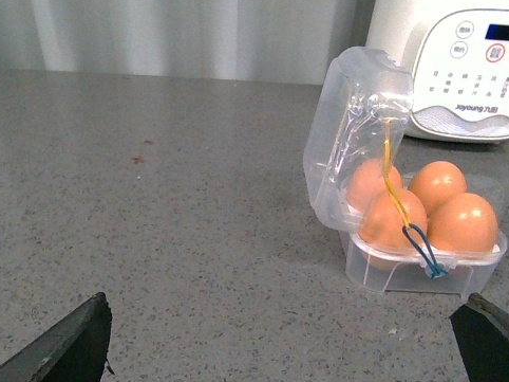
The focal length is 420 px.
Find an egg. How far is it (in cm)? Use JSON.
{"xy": [464, 224], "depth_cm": 25.4}
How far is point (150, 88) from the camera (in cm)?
69.0
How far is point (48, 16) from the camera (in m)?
0.685
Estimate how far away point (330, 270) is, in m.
0.290
